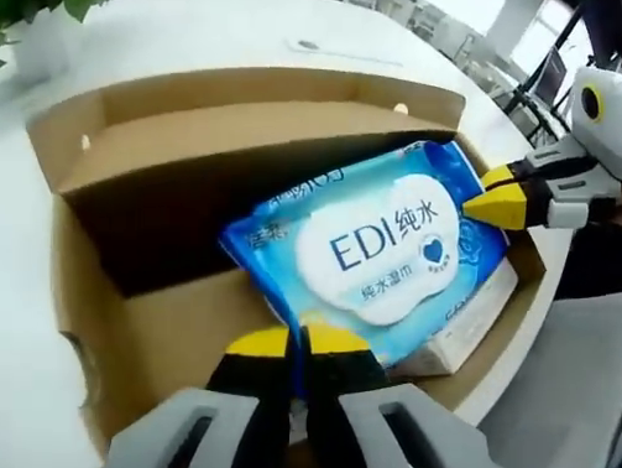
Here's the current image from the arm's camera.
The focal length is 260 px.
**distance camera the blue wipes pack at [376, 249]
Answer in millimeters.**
139 millimeters

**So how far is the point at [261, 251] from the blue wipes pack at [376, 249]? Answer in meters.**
0.061 meters

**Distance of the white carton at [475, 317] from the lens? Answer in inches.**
5.5 inches

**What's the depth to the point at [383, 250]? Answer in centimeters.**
14.0 centimeters

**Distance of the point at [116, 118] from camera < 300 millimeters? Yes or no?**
Yes

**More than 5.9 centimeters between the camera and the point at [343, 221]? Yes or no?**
Yes

